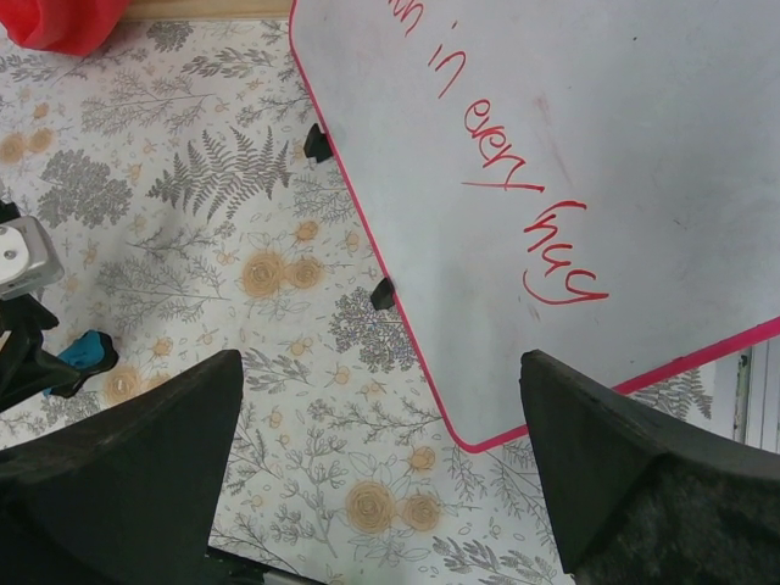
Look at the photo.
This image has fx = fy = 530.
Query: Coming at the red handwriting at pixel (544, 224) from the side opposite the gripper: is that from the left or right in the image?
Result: Right.
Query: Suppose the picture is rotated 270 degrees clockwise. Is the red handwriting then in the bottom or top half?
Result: Top.
